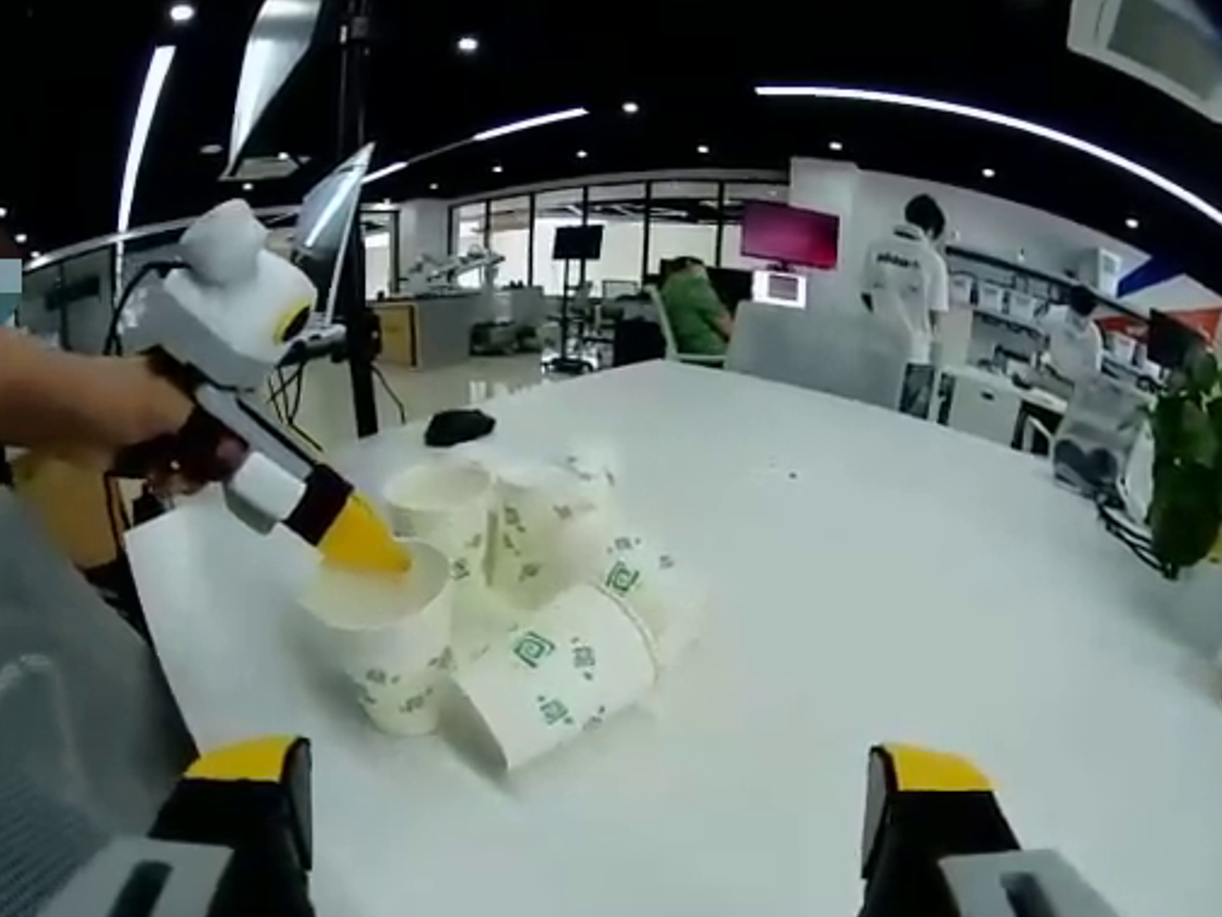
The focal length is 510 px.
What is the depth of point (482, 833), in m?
0.188
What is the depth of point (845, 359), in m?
1.007
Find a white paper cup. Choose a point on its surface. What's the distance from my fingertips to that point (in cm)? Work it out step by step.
Where the fingertips would meet: at (627, 711), depth ≈ 12.8 cm
White paper cup: at (601, 552), depth ≈ 30.1 cm
Forward = object depth - fingertip depth = 30.1 - 12.8 = 17.3 cm
Right of the fingertips ≈ -0.2 cm
Down from the fingertips ≈ -2.6 cm
Straight-line distance = √(forward² + right² + down²) = √(17.3² + (-0.2)² + (-2.6)²) = 17.5 cm
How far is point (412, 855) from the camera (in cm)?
17.3
